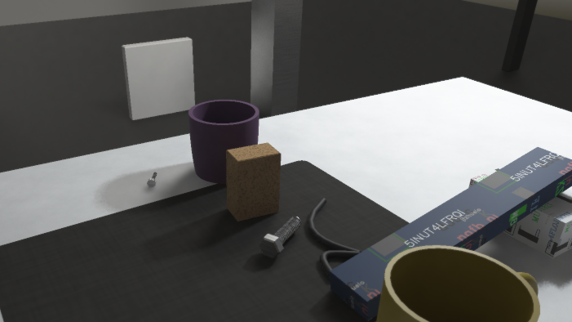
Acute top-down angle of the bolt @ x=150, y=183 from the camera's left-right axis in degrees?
88
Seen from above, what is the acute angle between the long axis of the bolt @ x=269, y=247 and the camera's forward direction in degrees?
27
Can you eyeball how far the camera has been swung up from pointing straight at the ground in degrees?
64
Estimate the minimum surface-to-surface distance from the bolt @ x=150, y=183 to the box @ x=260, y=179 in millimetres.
90
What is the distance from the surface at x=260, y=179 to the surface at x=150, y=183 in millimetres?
136
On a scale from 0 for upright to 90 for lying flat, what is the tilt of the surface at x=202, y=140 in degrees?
1
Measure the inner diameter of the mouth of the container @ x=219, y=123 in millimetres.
68
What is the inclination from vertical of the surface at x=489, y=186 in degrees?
79
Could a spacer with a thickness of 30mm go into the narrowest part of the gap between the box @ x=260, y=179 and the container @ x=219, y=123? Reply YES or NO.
YES
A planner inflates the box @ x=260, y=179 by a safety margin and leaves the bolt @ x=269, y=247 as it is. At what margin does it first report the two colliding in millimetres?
30
